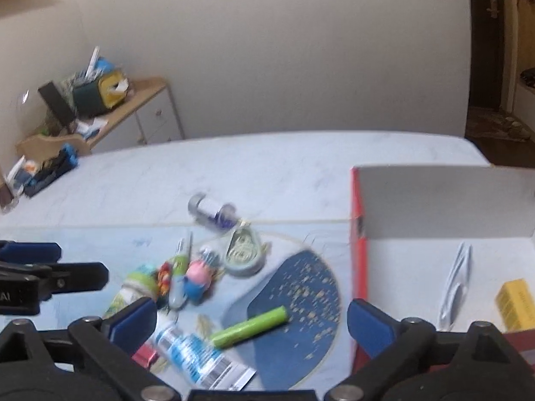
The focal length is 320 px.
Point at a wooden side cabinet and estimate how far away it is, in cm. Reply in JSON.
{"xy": [140, 106], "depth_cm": 107.5}
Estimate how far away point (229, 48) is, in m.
1.127
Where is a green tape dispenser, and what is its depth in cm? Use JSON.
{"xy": [243, 252], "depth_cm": 39.7}
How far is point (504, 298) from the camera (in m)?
0.255
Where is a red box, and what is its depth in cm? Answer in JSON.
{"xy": [359, 235], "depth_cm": 26.7}
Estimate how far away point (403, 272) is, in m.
0.340
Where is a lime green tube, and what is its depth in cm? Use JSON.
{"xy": [250, 327], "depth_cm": 31.1}
